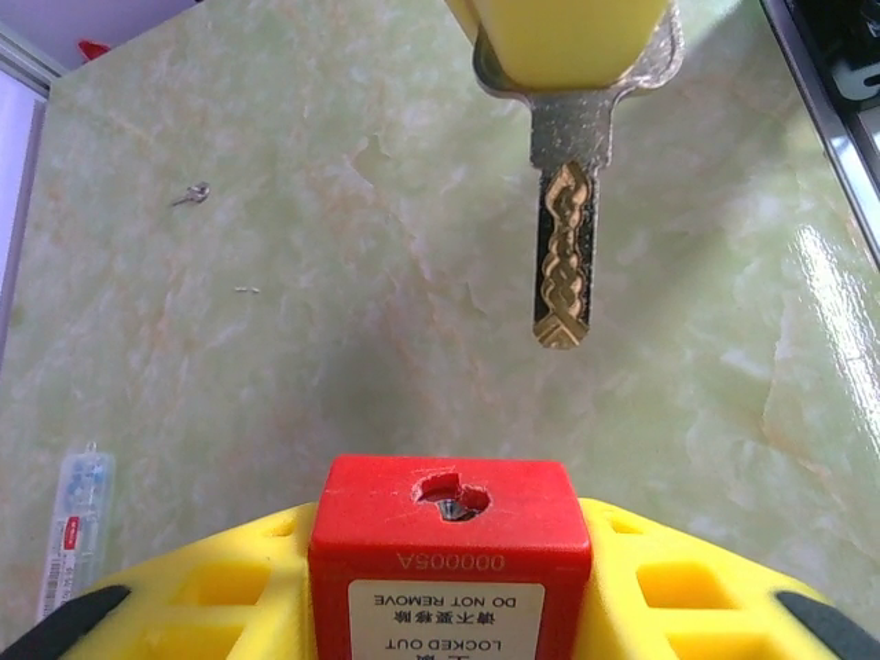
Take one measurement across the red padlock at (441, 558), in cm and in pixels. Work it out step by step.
Physical span ~ 3.7 cm
Endpoints: (310, 558), (590, 558)
Span in the image = 590 - 310 = 280 px
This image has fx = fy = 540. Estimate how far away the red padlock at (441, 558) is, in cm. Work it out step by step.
Distance from the camera = focal length * physical span / span in the image = 540 * 3.7 / 280 = 7.1 cm
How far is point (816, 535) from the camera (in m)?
0.253
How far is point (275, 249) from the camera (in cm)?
43.5
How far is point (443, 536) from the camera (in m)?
0.072
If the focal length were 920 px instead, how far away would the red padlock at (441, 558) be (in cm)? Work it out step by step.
Distance from the camera = focal length * physical span / span in the image = 920 * 3.7 / 280 = 12.2 cm
